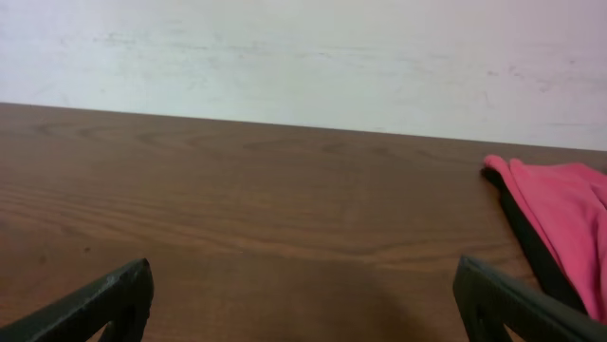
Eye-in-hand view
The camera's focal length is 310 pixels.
### Distance of pixel column 447, row 47 from the lens?
0.512 m

### Please tell me whether pixel column 426, row 318 or pixel column 497, row 97 is farther from the camera.
pixel column 497, row 97

### the camera and pixel column 342, row 285 less than 0.2 m apart? Reply YES or NO.
NO

### camera to pixel column 178, row 274 distance pls
0.293 m

### Say the depth of pixel column 372, row 257.
0.323 m

